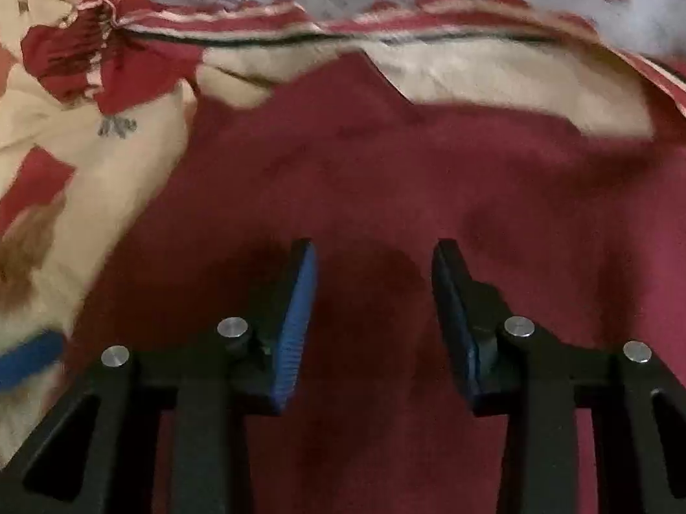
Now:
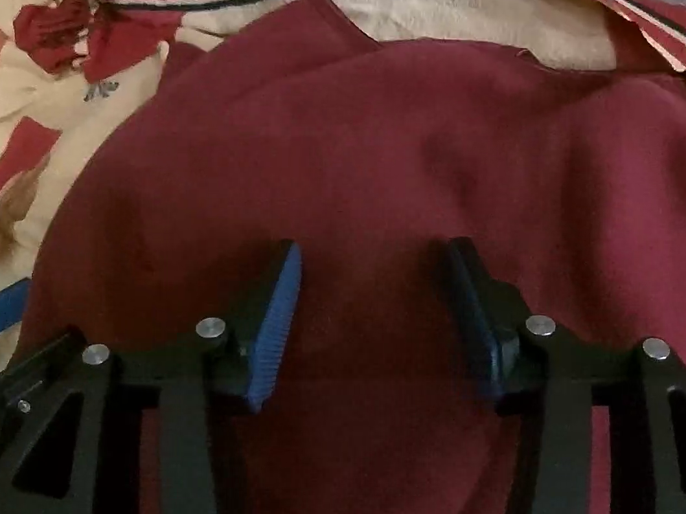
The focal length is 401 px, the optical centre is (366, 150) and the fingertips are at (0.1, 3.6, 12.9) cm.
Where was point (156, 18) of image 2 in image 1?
[174, 51]
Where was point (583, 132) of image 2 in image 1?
[618, 199]
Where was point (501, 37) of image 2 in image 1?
[540, 101]
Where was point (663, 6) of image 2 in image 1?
out of view
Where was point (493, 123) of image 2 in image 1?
[532, 186]
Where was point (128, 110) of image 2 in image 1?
[149, 155]
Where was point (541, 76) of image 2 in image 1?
[580, 145]
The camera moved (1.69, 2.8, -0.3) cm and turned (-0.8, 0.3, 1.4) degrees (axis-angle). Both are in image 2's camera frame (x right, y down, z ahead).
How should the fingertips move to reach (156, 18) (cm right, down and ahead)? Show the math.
Match in image 1: (174, 51)
Lens distortion: too large to triangulate
Estimated depth ≈ 26.3 cm
Right of the camera ≈ -16.0 cm
Down from the camera ≈ -10.0 cm
From the fingertips = (right, down, depth) − fingertips = (-16.0, -10.0, 26.3) − (0.1, 3.6, 12.9) = (-16.1, -13.6, 13.4) cm
Between the fingers? no
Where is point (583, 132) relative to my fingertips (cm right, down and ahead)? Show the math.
Match in image 1: (618, 199)
Lens distortion: too large to triangulate
Estimated depth ≈ 12.2 cm
Right of the camera ≈ 7.4 cm
Down from the camera ≈ -0.6 cm
From the fingertips = (right, down, depth) − fingertips = (7.4, -0.6, 12.2) − (0.1, 3.6, 12.9) = (7.3, -4.2, -0.7) cm
Between the fingers? no
